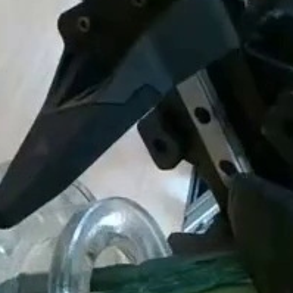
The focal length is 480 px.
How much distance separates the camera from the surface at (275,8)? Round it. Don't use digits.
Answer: fourteen centimetres
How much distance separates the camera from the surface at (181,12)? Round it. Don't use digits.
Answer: twelve centimetres
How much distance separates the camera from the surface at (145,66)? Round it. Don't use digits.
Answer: twelve centimetres
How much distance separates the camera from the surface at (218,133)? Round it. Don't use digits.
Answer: sixteen centimetres
